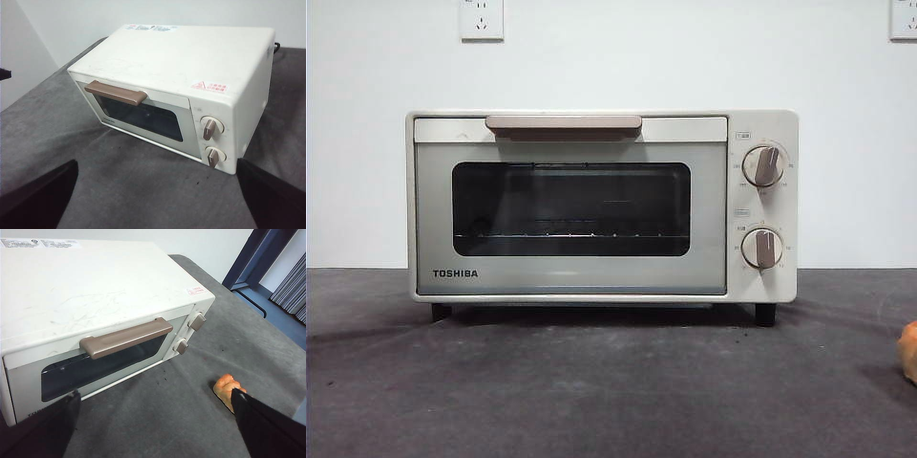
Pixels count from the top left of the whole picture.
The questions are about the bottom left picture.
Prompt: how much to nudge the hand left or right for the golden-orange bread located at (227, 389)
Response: My estimate is 6.3 in to the right.

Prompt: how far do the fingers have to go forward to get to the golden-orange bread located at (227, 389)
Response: 12.8 in.

